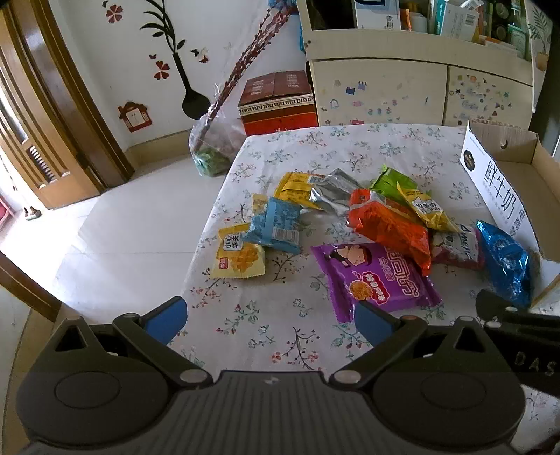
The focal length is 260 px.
In this photo, of the point at [308, 124] and the point at [221, 146], the one closer to the camera is the point at [308, 124].
From where the picture was taken, the point at [151, 160] is about 119.6 centimeters away.
Between the point at [202, 159] and the point at [135, 174], the object deeper in the scene is the point at [135, 174].
The depth of the point at [348, 371] is 6.2 centimeters.
